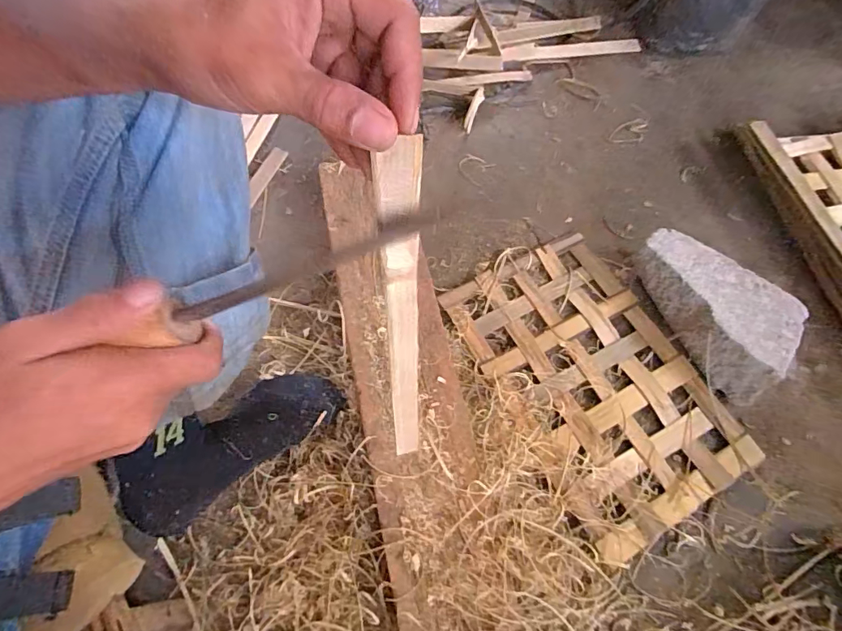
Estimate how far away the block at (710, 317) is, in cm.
56.8
